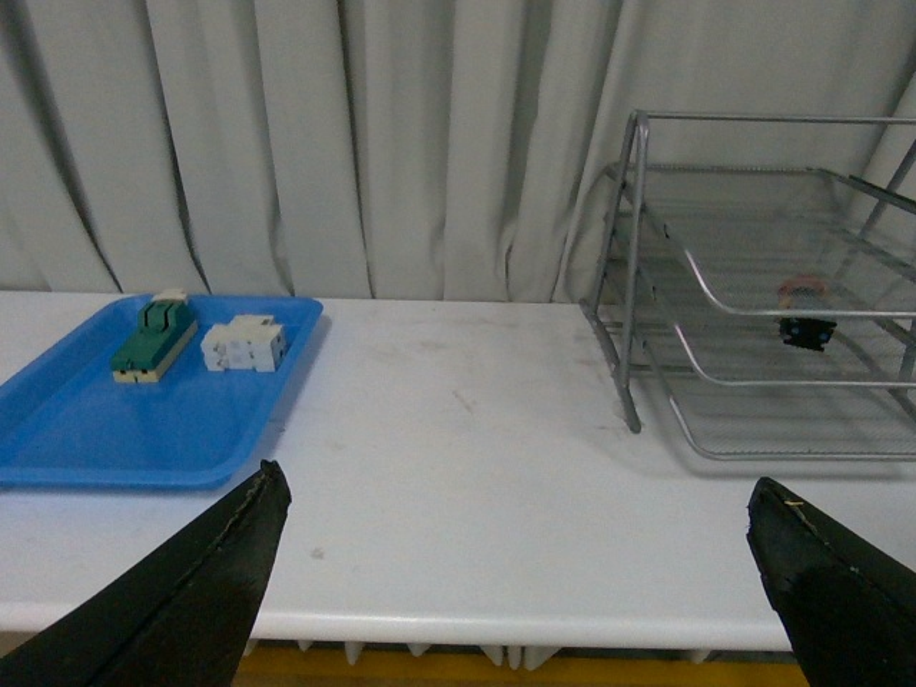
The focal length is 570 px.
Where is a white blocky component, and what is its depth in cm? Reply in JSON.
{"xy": [245, 345], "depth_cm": 58.5}
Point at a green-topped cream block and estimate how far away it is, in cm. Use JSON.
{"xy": [152, 339], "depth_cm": 59.8}
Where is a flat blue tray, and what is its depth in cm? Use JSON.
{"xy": [86, 415], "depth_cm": 54.4}
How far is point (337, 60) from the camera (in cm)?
58.5
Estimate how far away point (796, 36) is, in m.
0.576
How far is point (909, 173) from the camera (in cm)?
61.6
